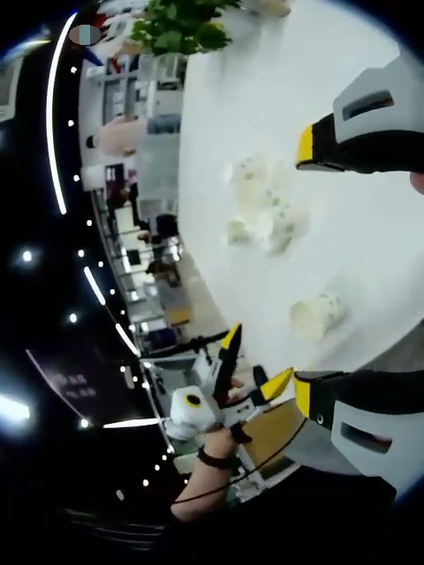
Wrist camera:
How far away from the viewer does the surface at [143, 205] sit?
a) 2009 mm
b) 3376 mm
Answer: a
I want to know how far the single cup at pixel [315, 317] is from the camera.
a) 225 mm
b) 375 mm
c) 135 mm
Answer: a
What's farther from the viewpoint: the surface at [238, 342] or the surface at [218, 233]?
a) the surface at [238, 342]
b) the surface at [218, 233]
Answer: b
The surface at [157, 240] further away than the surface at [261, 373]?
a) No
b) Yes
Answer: b
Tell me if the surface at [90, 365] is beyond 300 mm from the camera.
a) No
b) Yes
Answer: b
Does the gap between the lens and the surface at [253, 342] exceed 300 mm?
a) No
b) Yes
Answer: b
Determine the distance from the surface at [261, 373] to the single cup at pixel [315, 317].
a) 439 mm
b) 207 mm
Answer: a
